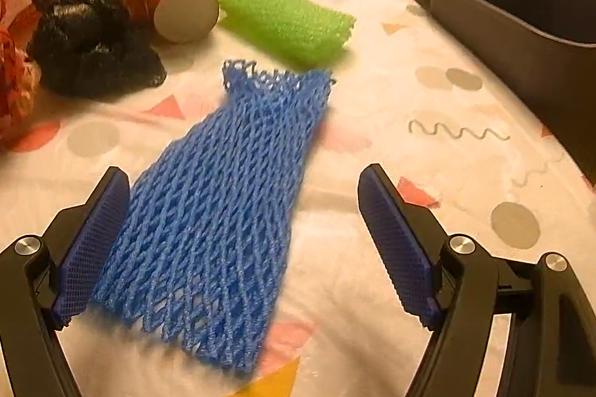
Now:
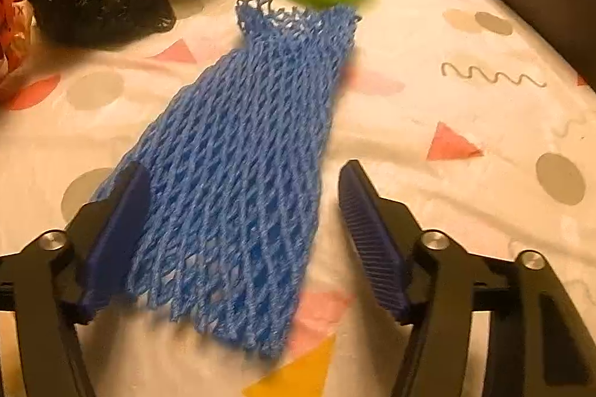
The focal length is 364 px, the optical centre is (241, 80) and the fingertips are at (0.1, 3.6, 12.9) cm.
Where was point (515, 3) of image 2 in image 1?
[487, 58]
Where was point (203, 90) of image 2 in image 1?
[192, 144]
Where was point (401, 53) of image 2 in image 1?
[371, 112]
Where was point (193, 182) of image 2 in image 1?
[181, 226]
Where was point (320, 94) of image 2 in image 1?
[294, 153]
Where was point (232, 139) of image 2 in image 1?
[216, 190]
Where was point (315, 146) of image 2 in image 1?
[286, 200]
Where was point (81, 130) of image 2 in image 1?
[81, 175]
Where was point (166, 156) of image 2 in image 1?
[157, 199]
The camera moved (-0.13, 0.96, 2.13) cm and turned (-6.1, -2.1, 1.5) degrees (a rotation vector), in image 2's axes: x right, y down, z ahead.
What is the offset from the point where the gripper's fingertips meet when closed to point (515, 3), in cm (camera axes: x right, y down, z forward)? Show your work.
Same point in image 1: (487, 58)
Lens distortion: too large to triangulate
Depth by eye ≈ 22.0 cm
Right of the camera ≈ 21.4 cm
Down from the camera ≈ -6.0 cm
Offset = (right, down, depth) − fingertips = (21.4, -6.0, 22.0) − (0.1, 3.6, 12.9) = (21.3, -9.6, 9.1) cm
Would the fingertips close on that exact spot? no
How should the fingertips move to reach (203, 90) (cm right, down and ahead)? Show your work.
Same point in image 1: (192, 144)
Lens distortion: too large to triangulate
Depth by eye ≈ 15.7 cm
Right of the camera = (x − centre x) × depth / focal length = (203 − 241) × 15.7 / 364 = -1.6 cm
Down from the camera = (y − centre y) × depth / focal length = (90 − 80) × 15.7 / 364 = 0.4 cm
Offset = (right, down, depth) − fingertips = (-1.6, 0.4, 15.7) − (0.1, 3.6, 12.9) = (-1.7, -3.2, 2.8) cm
Would the fingertips close on that exact spot? no
